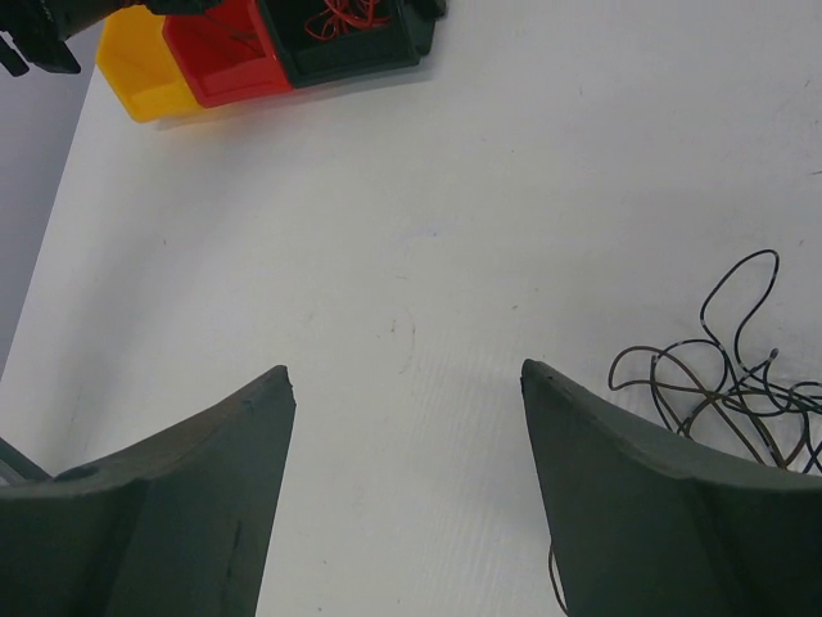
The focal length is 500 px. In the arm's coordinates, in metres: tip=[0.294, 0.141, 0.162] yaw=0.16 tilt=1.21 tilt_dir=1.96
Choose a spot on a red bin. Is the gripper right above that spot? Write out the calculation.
Red bin: at (221, 48)
Spot straight below the gripper: (554, 408)
Error right in the image: about -0.272 m
Error up in the image: about 0.339 m
Image right, in the arm's axes = (cos(yaw), sin(yaw)) = (cos(0.16), sin(0.16)) = (0.987, 0.159)
Image up, in the arm's axes = (-sin(yaw), cos(yaw)) = (-0.159, 0.987)
Move = error right * image right + error up * image up = -0.272 * (0.987, 0.159) + 0.339 * (-0.159, 0.987) = (-0.322, 0.291) m
Target = tip + move = (0.294, 0.141) + (-0.322, 0.291) = (-0.028, 0.432) m
Length of the move = sqrt((-0.322)^2 + 0.291^2) = 0.434 m
Lined up (within 0.02 m)? 0.434 >= 0.02, so no
